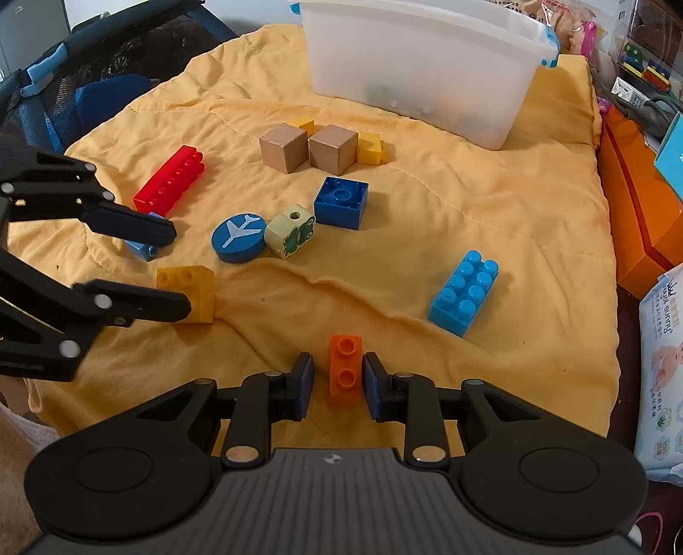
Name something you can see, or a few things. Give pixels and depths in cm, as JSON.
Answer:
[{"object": "dark blue hollow square brick", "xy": [342, 203], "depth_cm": 20.8}, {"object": "long red studded brick", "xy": [171, 182], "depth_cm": 21.5}, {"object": "translucent white plastic bin", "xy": [423, 60], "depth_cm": 23.5}, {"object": "light blue eight-stud brick", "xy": [463, 293], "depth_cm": 16.7}, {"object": "small orange two-stud plastic brick", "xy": [345, 369], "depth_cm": 13.2}, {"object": "rumpled yellow cloth", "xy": [470, 205], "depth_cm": 22.4}]

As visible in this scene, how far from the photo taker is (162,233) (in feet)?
0.554

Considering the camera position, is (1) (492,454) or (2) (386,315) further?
(2) (386,315)

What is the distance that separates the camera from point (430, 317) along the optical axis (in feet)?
0.564

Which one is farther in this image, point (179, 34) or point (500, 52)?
point (179, 34)

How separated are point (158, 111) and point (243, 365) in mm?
352

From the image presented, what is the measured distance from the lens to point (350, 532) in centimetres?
3.6

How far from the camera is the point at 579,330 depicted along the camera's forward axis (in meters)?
0.165

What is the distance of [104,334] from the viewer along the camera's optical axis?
0.524ft

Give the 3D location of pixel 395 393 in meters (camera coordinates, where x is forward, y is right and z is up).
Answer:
(0.098, 0.018, -0.035)

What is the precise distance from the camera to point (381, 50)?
0.246m

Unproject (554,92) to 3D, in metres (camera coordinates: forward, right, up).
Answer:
(0.301, 0.299, 0.267)

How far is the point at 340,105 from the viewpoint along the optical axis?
0.314 m

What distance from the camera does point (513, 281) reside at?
187 mm

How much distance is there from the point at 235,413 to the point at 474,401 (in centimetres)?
6.2

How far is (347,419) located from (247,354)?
61 mm

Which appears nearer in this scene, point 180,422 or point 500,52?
point 180,422

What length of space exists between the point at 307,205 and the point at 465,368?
153 mm
